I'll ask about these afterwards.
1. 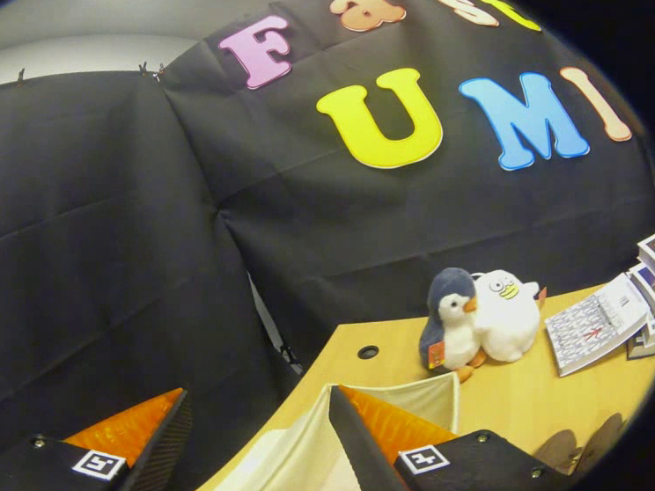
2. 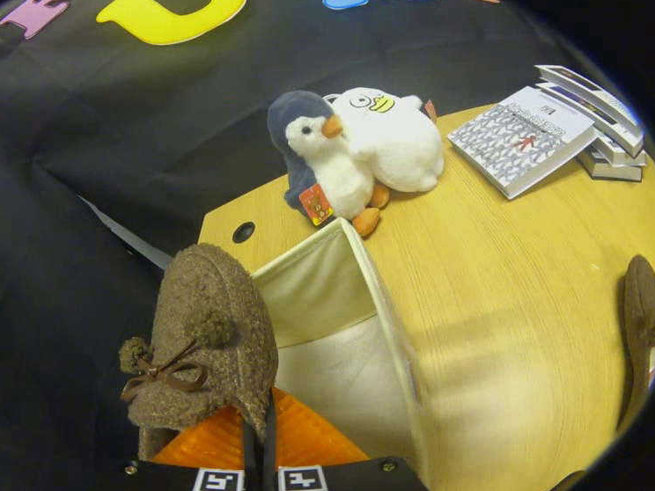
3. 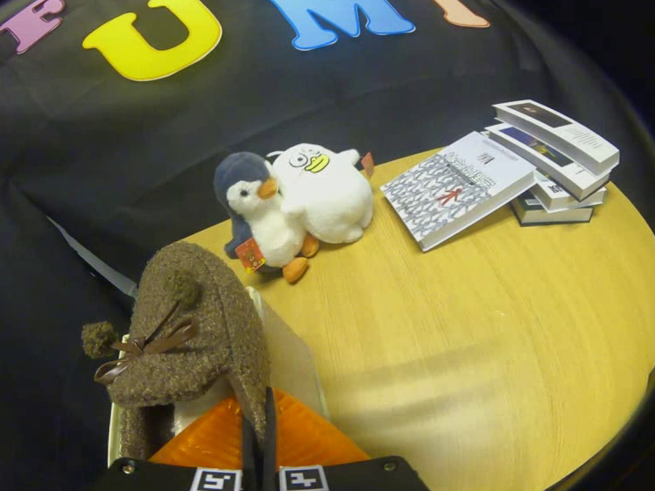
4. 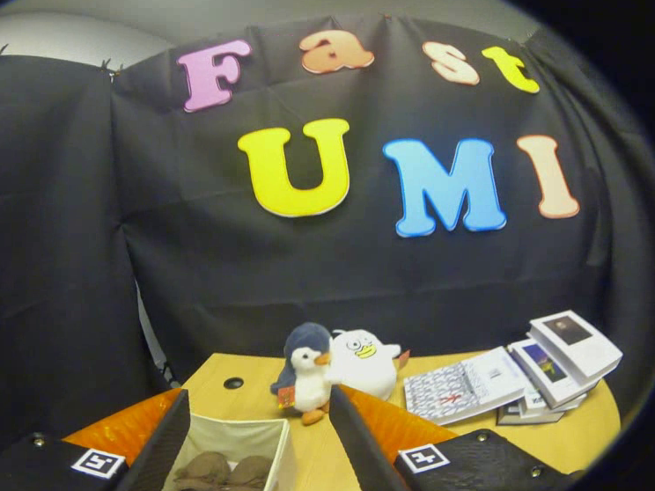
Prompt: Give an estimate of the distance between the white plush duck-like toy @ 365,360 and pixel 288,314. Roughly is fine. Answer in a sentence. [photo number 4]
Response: I get 0.38 metres.

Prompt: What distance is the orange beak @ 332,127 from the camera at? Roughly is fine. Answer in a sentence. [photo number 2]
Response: The camera is 0.33 metres from the orange beak @ 332,127.

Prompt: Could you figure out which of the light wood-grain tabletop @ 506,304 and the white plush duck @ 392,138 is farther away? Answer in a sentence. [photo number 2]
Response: It's the white plush duck.

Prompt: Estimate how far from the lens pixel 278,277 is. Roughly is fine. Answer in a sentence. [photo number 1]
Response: It's roughly 0.96 metres from the lens.

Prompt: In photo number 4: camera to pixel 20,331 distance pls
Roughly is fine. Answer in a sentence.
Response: The camera is 0.37 metres from pixel 20,331.

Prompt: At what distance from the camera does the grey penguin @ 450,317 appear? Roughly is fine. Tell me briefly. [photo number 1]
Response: Around 0.46 metres.

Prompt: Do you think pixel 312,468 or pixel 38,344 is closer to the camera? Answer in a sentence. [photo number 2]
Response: Pixel 312,468 is closest.

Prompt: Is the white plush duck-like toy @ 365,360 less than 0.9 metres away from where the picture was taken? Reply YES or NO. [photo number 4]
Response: YES

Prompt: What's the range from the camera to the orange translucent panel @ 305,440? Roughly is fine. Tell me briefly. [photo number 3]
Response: Maybe 0.08 metres.

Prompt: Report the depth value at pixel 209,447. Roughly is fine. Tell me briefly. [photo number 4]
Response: About 0.32 metres from the camera.

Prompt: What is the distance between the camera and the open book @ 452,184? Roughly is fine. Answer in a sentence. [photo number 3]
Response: I'd say 0.44 metres.

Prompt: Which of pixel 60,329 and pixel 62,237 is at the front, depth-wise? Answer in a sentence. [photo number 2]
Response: Pixel 60,329 is in front.

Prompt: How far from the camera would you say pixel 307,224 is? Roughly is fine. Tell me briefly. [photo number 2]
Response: Somewhere near 0.51 metres.

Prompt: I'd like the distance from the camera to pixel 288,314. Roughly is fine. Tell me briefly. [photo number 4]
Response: 0.85 metres from the camera.

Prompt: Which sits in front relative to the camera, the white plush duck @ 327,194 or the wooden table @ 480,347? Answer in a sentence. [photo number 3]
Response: The wooden table is closest.

